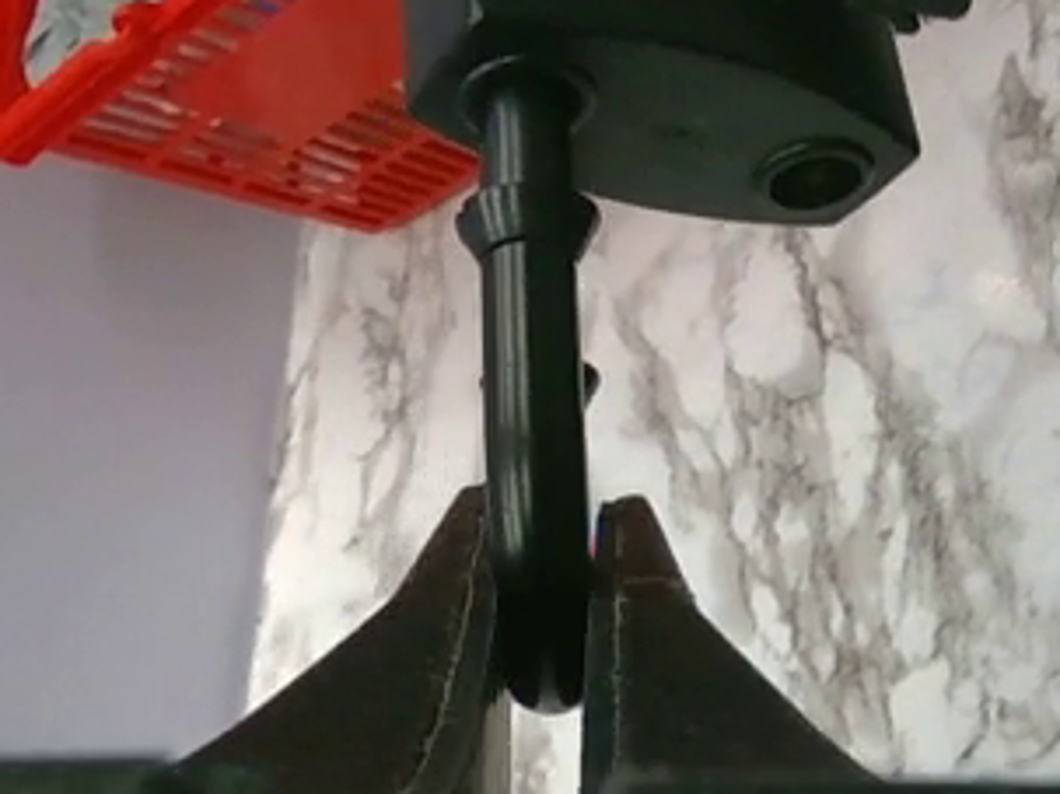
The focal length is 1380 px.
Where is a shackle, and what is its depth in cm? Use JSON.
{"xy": [533, 376], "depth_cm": 12.1}
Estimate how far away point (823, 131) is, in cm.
14.0
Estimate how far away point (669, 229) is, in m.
0.683
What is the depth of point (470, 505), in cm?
13.9
